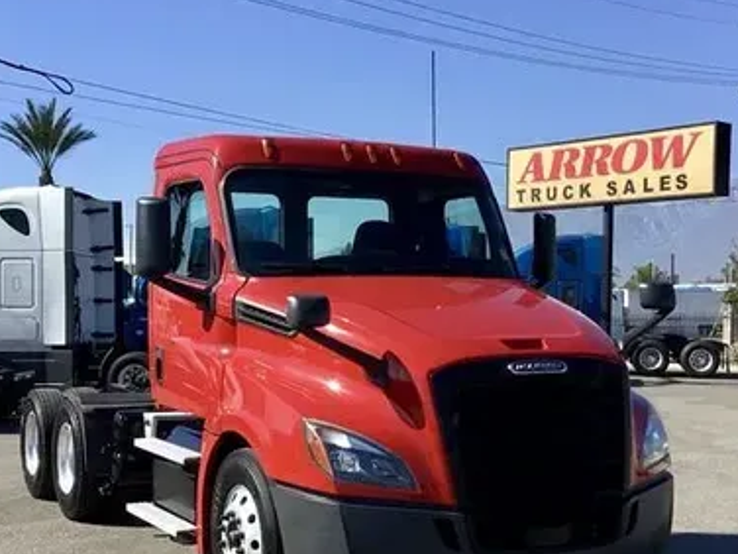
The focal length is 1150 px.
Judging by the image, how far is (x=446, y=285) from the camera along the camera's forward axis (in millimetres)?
6599

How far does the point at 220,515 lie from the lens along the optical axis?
6.03 metres

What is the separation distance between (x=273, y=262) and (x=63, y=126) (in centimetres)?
3712

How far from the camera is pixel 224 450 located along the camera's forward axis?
6.15 m

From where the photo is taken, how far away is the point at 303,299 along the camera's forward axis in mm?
5604

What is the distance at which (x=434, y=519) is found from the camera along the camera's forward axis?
5.20 m

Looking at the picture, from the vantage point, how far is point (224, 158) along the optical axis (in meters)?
6.97

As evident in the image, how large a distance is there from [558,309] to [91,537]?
3.93 m

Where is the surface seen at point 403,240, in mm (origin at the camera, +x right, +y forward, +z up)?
(208, 7045, 219)

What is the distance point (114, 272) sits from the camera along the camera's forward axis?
19.2 metres

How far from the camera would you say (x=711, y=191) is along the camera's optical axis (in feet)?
98.3

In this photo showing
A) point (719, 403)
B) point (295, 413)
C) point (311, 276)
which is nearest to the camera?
point (295, 413)

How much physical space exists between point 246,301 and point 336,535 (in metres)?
1.64

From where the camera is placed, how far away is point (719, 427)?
55.0 feet

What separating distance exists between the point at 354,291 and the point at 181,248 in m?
1.49

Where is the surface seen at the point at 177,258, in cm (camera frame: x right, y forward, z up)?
(-120, 727, 12)

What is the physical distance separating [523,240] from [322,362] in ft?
14.0

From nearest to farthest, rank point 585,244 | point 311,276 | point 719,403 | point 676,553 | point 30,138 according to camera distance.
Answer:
point 311,276 < point 676,553 < point 719,403 < point 585,244 < point 30,138

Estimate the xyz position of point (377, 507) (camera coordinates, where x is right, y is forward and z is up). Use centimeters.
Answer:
(4, 518, -104)

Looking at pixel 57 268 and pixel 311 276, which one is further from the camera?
pixel 57 268

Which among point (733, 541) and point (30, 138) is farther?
point (30, 138)

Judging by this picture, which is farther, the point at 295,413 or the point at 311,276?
the point at 311,276

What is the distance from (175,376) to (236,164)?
4.73 ft
